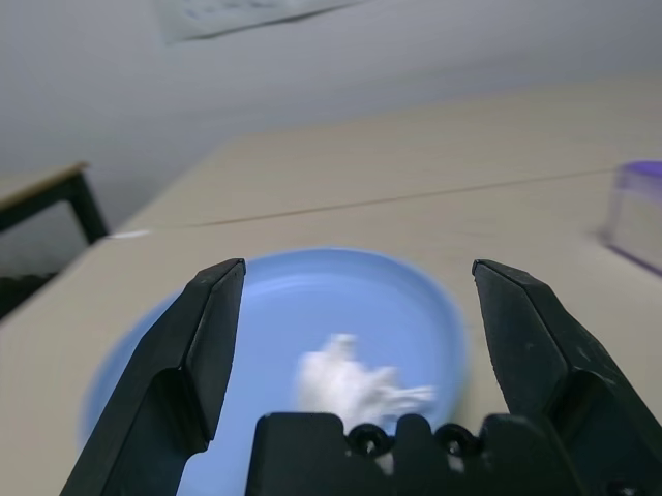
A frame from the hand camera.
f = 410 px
closest to cam between point (367,24) and point (203,467)?
Point (203,467)
How distant is point (127,234) from point (598,275)?
49.0 cm
Which is more close to camera, point (127,234) or point (171,37)?
Point (127,234)
What's the distance to point (367,38) from the camera position?
118.9 cm
Is point (91,96) nearer the camera than point (598,275), or is it the reverse?
Point (598,275)
